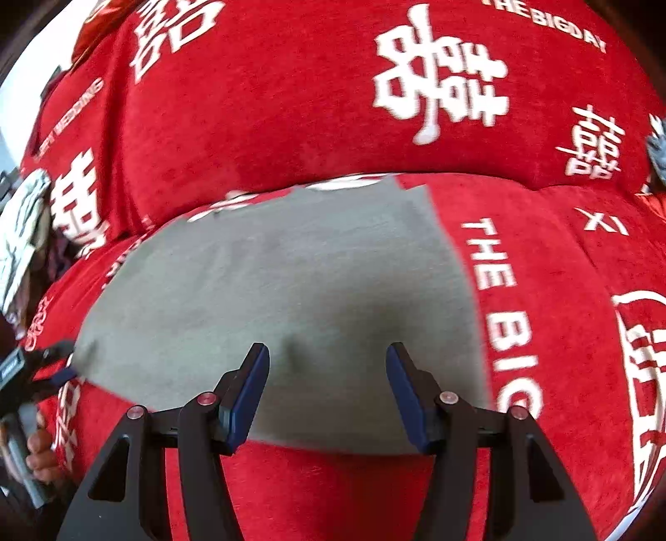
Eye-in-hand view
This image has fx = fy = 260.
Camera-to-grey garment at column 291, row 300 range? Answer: About 19.5 centimetres.
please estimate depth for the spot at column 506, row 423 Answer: About 6.0 centimetres.
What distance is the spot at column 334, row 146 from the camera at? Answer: About 30.8 centimetres.
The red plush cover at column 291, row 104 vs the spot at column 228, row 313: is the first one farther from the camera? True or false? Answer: True.
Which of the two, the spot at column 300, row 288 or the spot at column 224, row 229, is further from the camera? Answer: The spot at column 224, row 229.
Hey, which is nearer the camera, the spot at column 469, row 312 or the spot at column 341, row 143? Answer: The spot at column 469, row 312.
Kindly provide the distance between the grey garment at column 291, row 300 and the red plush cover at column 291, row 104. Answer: About 25.2 centimetres.
